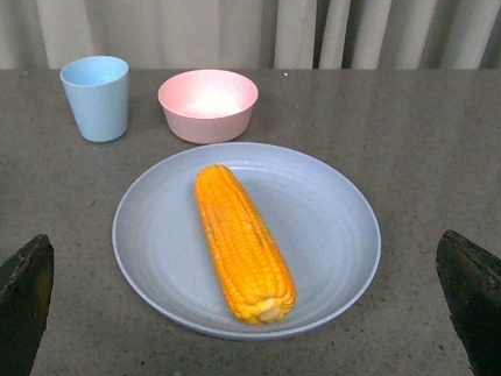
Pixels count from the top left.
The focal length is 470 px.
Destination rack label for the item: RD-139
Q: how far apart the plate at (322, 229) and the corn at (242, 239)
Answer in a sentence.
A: My estimate is 9.8 cm.
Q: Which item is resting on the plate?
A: An ear of corn is resting on the plate.
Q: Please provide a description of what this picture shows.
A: An ear of yellow corn lies on a light grey plate on a dark surface, with a blue cup and a pink bowl behind it and two black gripper fingers at the edges of the view.
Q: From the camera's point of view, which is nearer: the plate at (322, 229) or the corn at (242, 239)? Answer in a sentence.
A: The corn is nearer.
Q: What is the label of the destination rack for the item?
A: RD-139
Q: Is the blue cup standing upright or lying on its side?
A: Standing upright
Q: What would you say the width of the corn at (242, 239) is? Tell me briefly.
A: Maybe 5.0 cm.
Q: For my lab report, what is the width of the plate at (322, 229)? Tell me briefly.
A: About 22.1 cm.
